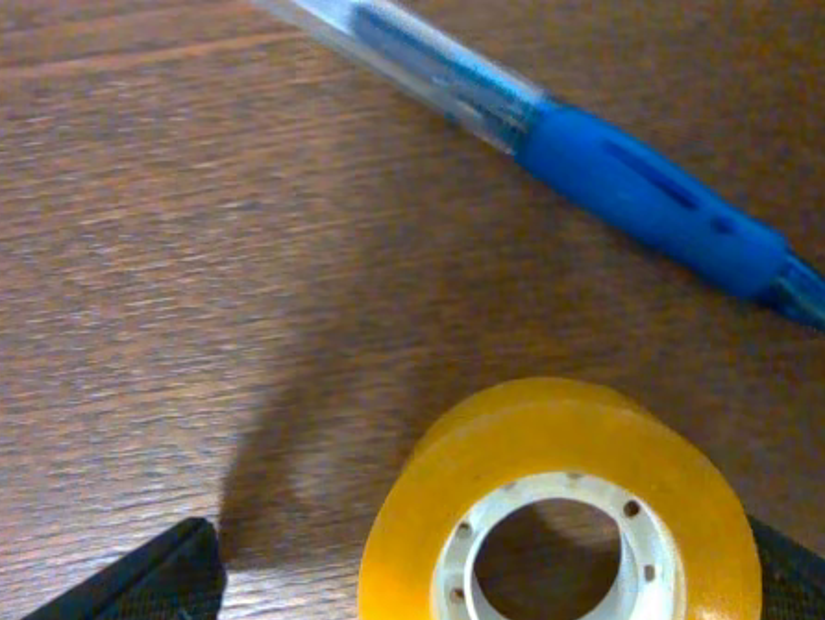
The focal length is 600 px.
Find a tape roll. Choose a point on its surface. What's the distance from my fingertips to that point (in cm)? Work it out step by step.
Where the fingertips would meet: at (468, 547), depth ≈ 9.5 cm
Tape roll: at (541, 441), depth ≈ 7.2 cm
Ahead = object depth - fingertip depth = 7.2 - 9.5 = -2.3 cm
Right of the fingertips ≈ 0.9 cm
Down from the fingertips ≈ -2.1 cm
Total distance = √(ahead² + right² + down²) = √((-2.3)² + 0.9² + (-2.1)²) = 3.2 cm
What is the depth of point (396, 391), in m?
0.10
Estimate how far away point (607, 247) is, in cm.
9.6
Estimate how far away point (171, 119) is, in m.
0.10
